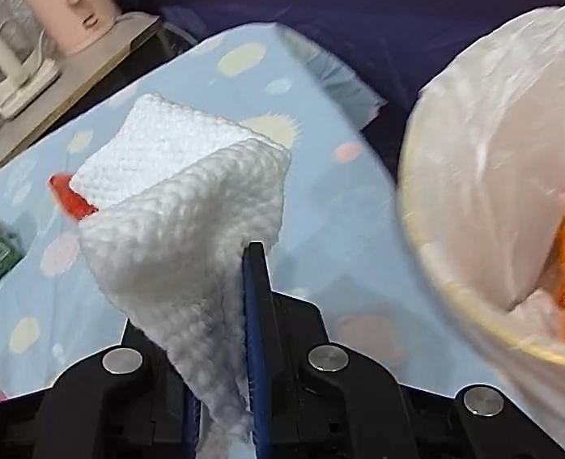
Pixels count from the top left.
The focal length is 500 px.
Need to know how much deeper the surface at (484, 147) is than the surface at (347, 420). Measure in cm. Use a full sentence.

Compared with the surface at (347, 420), the surface at (484, 147) is farther from the lens by 24.3 cm.

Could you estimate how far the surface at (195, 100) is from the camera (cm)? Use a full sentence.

The surface at (195, 100) lies at roughly 46.3 cm from the camera.

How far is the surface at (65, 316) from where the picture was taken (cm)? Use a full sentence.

The surface at (65, 316) sits 35.3 cm from the camera.

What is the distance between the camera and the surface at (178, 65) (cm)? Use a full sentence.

From the look of it, the surface at (178, 65) is 53.0 cm from the camera.

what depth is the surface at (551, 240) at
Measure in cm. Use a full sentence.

In this image, the depth of the surface at (551, 240) is roughly 35.8 cm.

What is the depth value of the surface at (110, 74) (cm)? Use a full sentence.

From the look of it, the surface at (110, 74) is 76.0 cm from the camera.

